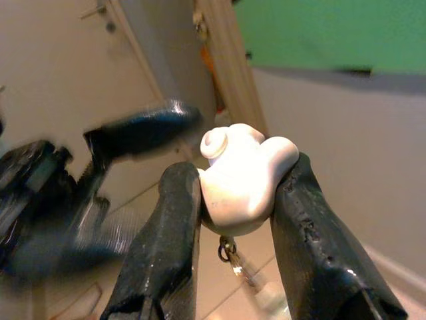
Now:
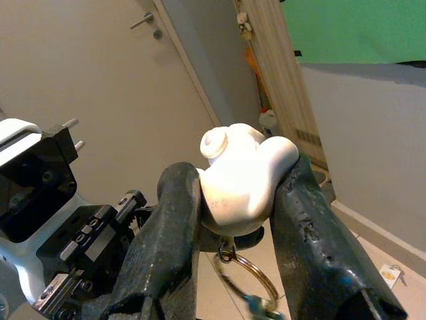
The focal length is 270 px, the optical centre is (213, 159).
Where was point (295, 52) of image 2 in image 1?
[246, 55]
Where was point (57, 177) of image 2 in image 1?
moved
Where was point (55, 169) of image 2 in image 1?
moved
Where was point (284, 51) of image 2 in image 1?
[237, 52]
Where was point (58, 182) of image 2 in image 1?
moved
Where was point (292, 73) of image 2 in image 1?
[245, 74]
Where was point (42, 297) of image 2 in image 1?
out of view
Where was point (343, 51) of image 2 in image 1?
[289, 55]
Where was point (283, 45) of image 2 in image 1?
[236, 46]
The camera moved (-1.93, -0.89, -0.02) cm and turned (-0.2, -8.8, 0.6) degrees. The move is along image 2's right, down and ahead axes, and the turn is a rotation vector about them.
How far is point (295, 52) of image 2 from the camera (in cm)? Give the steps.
In image 1: (246, 55)
Lens distortion: small
Without the rotation = (246, 55) rotated by (0.2, 8.8, -0.6) degrees = (288, 50)
Parallax in x = 288 − 295 = -7 px, too small to triangulate
Depth by eye ≈ 75.3 cm
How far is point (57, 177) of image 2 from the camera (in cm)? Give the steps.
In image 1: it moved, so can't triangulate
Depth by eye ≈ 15.4 cm
